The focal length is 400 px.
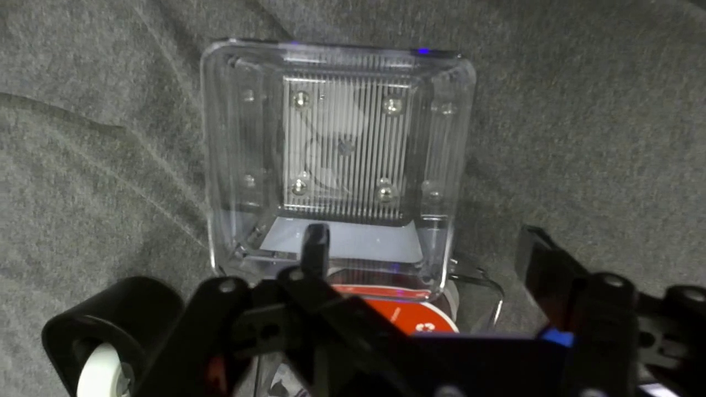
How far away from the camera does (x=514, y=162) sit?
251mm

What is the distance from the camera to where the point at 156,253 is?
28.8 cm

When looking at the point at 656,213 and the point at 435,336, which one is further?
the point at 656,213

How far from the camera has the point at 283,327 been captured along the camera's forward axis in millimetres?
114

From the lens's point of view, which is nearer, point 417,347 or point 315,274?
point 417,347

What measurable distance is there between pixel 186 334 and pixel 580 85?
243 millimetres

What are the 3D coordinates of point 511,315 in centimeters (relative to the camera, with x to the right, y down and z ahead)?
(11.1, 8.1, 28.4)

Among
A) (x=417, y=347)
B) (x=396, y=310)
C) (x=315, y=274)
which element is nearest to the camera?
(x=417, y=347)

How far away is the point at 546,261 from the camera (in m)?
0.142

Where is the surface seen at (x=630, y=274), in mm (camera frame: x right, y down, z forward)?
(185, 50, 270)

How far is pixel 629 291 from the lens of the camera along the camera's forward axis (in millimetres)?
113

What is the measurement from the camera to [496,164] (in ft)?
0.827

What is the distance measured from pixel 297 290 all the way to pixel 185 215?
0.193m

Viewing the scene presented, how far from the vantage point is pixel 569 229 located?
0.861 feet

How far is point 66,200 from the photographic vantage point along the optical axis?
0.283m

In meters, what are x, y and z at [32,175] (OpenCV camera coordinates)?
(-0.221, -0.017, 0.278)

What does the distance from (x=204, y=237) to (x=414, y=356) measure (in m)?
0.233

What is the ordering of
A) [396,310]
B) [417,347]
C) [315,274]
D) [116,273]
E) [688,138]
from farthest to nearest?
[116,273] > [688,138] > [396,310] > [315,274] > [417,347]

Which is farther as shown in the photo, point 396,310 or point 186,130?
point 186,130

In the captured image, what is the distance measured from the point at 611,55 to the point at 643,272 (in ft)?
0.471

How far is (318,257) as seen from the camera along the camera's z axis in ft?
0.434

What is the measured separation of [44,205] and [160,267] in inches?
3.57

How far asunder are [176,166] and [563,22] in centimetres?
24.9
